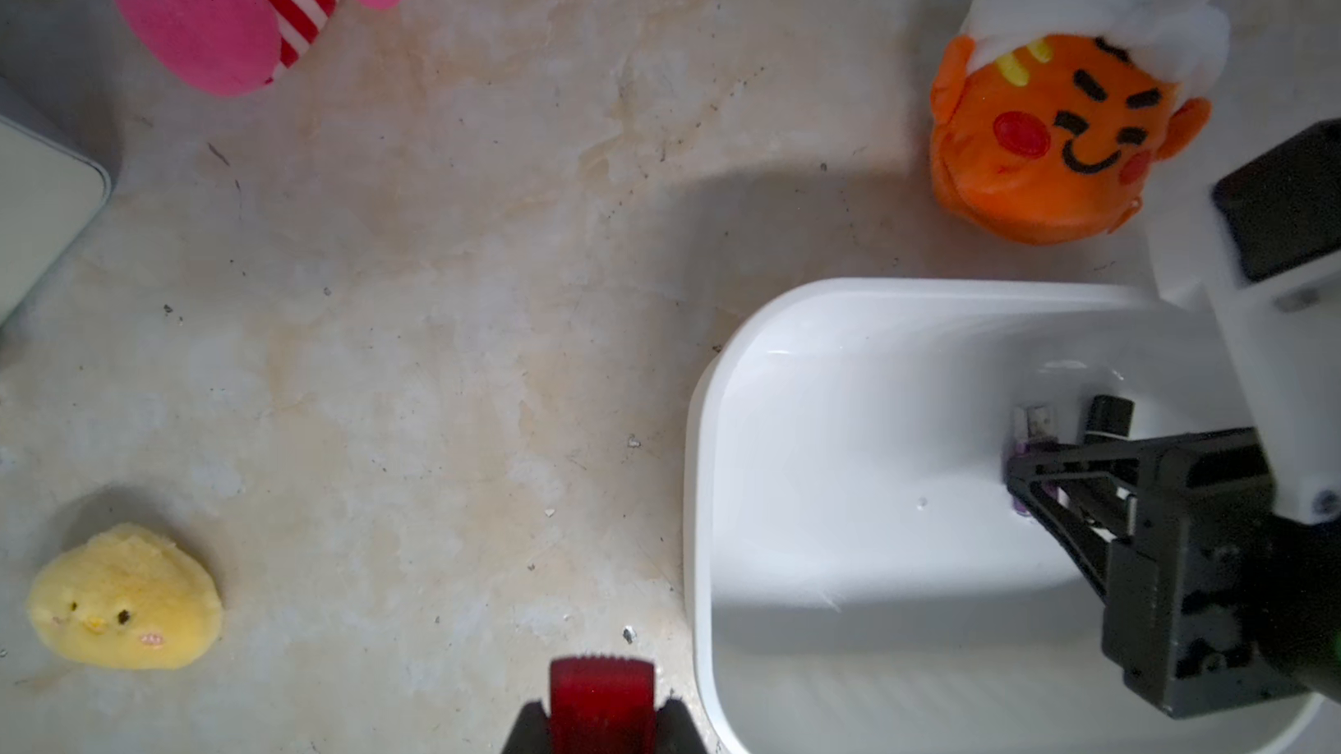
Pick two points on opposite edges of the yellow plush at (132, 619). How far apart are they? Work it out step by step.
Physical span ~ 5.0 cm
Opposite edges: (89, 540), (158, 667)
Span in pixels = sqrt((158 - 89)**2 + (667 - 540)**2) = 145 px
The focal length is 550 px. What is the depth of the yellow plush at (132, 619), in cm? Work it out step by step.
Depth = focal length * physical span / span in pixels = 550 * 5.0 / 145 = 19.0 cm
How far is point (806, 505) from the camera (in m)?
0.246
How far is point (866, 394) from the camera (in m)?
0.249
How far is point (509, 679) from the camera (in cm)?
23.8
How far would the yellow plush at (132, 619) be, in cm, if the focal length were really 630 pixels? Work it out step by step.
Depth = focal length * physical span / span in pixels = 630 * 5.0 / 145 = 21.7 cm
